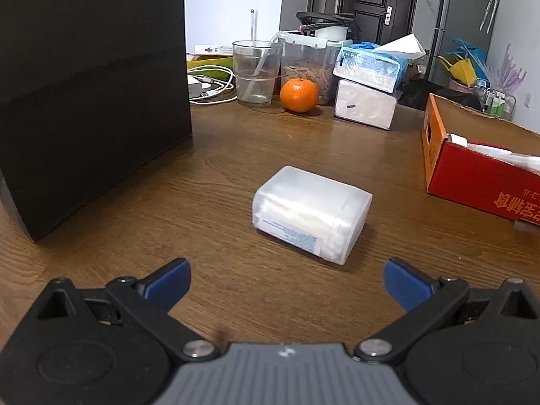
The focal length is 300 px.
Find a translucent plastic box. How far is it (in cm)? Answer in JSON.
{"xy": [311, 214], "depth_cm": 22.5}
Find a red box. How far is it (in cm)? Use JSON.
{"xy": [506, 196], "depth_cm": 28.9}
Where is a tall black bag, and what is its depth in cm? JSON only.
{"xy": [76, 70], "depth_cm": 20.1}
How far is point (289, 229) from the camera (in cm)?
23.2
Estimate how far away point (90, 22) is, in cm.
19.6
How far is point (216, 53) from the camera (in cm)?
57.9
